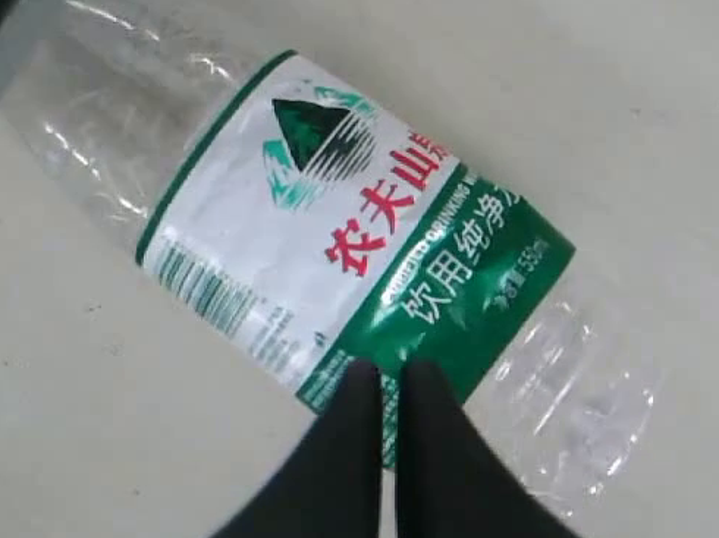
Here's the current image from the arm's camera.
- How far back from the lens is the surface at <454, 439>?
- Estimated at 9.2 cm.
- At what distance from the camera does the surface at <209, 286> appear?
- Looks like 18.1 cm.
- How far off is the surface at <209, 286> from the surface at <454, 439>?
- Straight line: 10.3 cm.
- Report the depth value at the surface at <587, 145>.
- Roughly 20.4 cm from the viewpoint.
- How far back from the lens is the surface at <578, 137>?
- It's 20.4 cm away.
